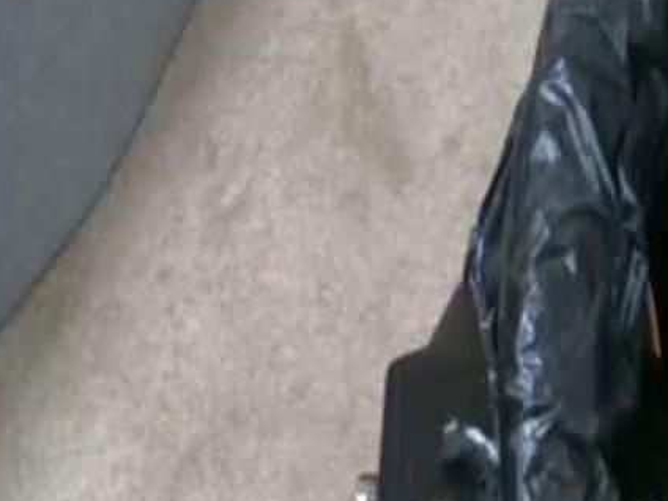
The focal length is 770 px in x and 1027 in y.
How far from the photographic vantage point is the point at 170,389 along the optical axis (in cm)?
51.3

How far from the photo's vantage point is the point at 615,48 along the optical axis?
0.12 metres

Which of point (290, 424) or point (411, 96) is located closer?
point (290, 424)

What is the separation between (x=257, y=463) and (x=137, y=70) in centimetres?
29.1

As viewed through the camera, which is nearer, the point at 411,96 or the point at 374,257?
the point at 374,257

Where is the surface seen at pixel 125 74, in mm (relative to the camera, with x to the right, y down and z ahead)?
(-160, -101, 630)

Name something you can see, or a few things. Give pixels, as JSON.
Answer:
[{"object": "black bag", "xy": [567, 296]}]

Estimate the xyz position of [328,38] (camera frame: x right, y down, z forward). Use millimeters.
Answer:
(-2, -129, 651)

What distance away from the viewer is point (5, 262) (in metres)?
0.56

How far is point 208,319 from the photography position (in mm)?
536

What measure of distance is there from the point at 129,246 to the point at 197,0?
8.33 inches

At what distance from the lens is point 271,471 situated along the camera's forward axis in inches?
18.28

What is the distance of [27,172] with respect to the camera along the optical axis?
0.56 metres

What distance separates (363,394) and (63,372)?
0.21 meters

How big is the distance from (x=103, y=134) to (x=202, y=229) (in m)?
0.10

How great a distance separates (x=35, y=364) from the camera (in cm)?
55.4

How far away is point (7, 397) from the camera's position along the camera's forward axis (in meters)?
0.55

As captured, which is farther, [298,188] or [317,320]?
[298,188]
